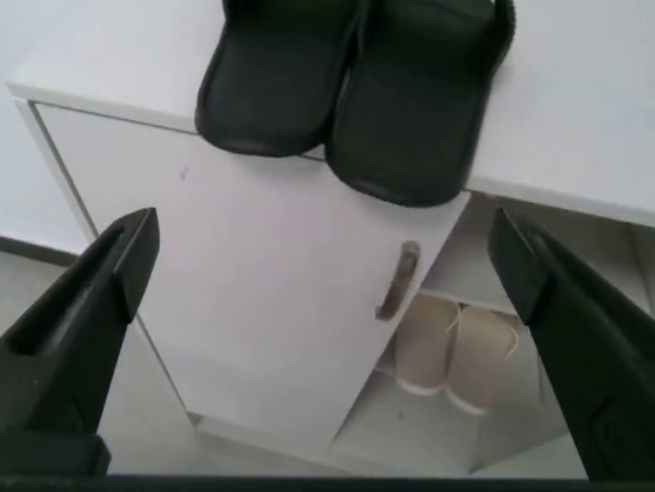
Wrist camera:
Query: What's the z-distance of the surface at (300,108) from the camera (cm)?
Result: 26.8 cm
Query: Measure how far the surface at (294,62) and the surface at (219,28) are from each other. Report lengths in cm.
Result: 7.6 cm
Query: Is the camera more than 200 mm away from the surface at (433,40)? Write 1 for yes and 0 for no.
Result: 1
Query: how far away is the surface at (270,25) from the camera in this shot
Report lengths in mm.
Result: 302 mm
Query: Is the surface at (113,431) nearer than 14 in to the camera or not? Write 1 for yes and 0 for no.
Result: 0
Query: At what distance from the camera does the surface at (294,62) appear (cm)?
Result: 28.6 cm
